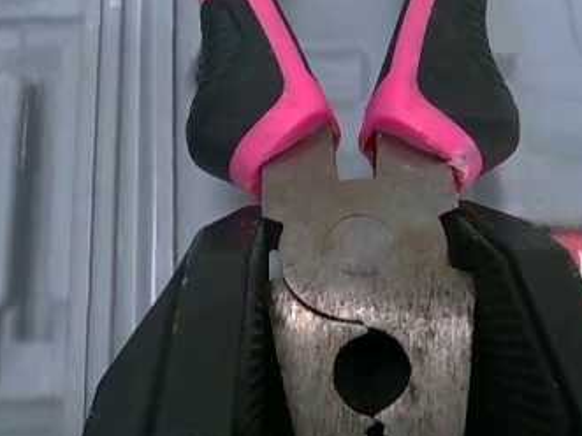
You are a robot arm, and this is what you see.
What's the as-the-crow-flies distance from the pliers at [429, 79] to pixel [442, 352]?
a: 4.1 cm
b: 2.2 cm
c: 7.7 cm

a: 4.1 cm

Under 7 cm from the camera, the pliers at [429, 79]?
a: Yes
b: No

b: No

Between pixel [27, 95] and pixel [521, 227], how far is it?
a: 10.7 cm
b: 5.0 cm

a: 10.7 cm

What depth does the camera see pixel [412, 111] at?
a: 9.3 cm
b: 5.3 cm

a: 9.3 cm

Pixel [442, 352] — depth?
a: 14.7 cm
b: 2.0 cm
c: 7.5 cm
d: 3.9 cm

c: 7.5 cm

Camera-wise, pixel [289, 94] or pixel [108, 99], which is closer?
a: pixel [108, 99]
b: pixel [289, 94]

b: pixel [289, 94]

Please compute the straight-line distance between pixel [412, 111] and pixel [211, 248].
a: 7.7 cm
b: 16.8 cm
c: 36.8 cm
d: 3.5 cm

d: 3.5 cm

